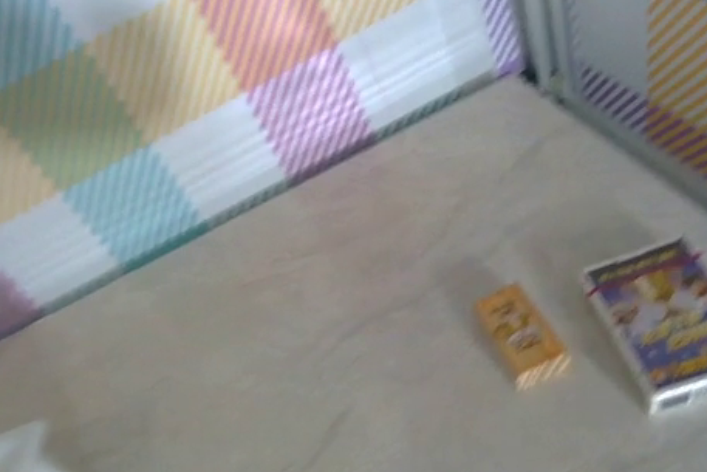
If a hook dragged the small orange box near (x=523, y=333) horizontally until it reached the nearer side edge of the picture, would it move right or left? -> right
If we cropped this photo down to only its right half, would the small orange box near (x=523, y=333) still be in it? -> yes
